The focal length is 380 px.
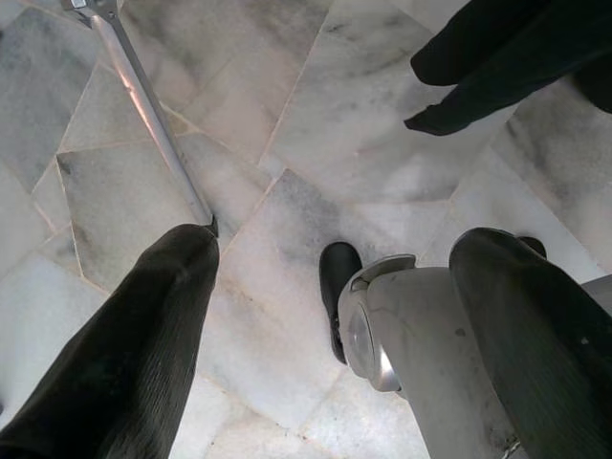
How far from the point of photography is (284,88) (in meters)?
0.627

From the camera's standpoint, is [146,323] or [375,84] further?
[375,84]

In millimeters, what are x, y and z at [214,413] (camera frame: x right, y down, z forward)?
(-148, 300, 630)

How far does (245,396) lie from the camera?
629 millimetres

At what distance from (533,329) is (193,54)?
26.59 inches

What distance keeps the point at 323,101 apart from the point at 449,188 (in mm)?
248

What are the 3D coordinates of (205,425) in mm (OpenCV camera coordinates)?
(-164, 320, 631)

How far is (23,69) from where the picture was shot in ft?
2.075

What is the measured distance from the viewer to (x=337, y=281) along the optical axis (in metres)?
0.589

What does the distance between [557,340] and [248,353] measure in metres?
0.605

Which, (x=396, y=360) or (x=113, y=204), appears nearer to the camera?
(x=396, y=360)

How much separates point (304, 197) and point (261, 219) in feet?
0.256

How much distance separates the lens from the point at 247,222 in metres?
0.625

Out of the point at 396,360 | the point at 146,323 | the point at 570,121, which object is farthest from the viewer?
the point at 570,121

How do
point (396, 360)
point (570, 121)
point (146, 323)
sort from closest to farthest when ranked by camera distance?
1. point (146, 323)
2. point (396, 360)
3. point (570, 121)

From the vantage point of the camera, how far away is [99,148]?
0.630m

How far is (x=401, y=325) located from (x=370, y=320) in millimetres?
55

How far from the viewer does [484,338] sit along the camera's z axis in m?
0.086

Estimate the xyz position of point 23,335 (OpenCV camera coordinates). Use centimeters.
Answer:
(-46.3, 17.3, 63.1)

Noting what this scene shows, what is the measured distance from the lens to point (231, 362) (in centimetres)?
62.9

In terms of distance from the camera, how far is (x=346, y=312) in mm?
358

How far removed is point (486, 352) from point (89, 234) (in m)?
0.671

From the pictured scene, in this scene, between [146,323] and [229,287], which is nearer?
[146,323]
